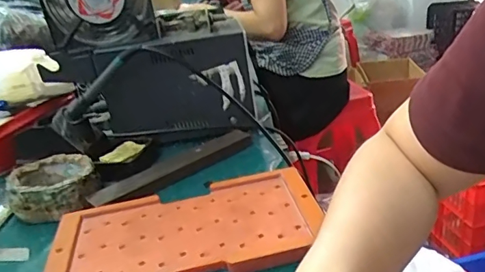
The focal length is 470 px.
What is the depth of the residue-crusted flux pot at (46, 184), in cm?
51.6
